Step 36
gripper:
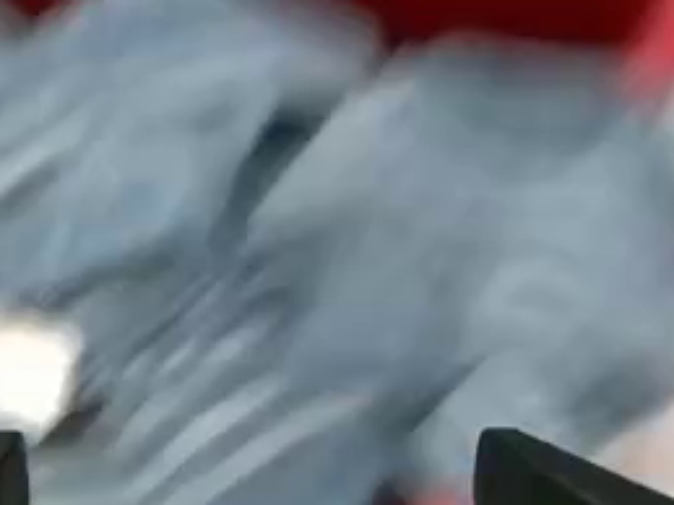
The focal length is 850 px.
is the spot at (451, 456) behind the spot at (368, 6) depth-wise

No.

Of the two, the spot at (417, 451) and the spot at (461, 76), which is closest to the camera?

The spot at (417, 451) is closer to the camera.

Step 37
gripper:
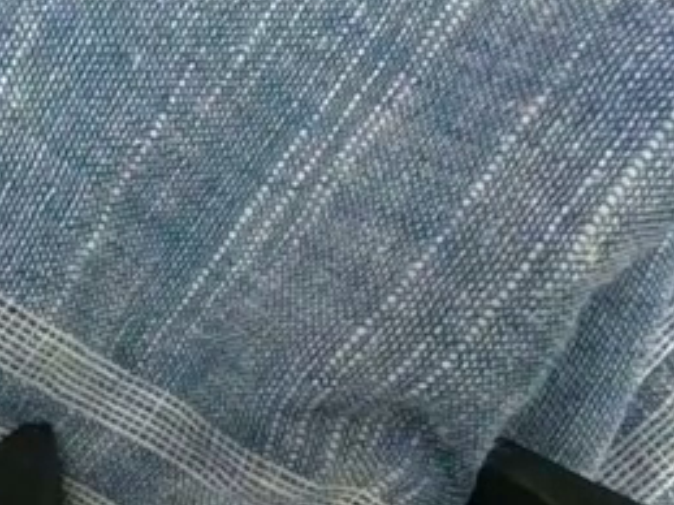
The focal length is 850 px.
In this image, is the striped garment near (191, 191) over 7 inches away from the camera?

No.

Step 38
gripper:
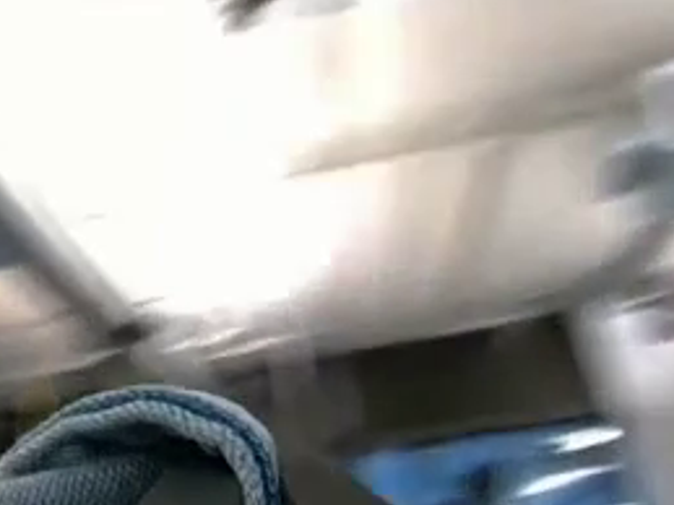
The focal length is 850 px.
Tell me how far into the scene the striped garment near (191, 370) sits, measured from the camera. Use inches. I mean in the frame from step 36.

I'd say 10.8 inches.

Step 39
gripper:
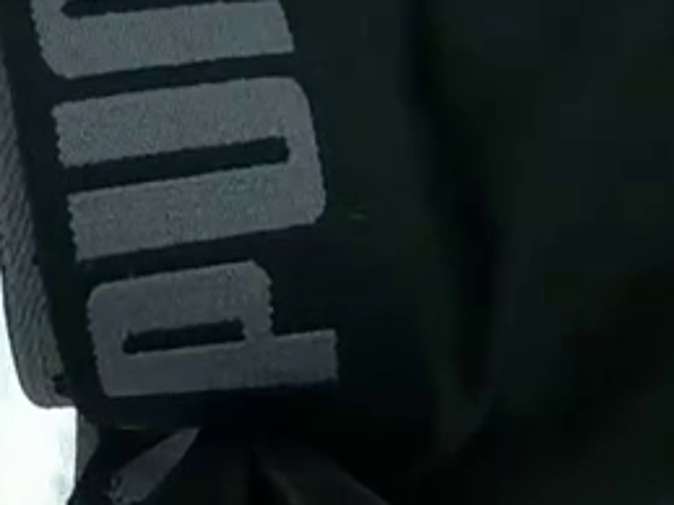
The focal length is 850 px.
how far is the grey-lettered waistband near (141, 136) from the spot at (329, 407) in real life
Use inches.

It's about 1.5 inches.

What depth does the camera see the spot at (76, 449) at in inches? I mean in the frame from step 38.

Its depth is about 3.9 inches.

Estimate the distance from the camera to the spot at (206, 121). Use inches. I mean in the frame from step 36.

Close to 11.5 inches.

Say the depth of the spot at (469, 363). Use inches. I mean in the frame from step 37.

Depth: 3.8 inches.

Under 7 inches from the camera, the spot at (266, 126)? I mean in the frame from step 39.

Yes.

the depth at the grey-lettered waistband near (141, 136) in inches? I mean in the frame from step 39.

3.8 inches.

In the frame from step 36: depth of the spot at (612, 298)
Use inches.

Approximately 10.5 inches.

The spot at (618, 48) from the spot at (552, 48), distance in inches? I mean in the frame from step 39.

Somewhere around 0.3 inches.

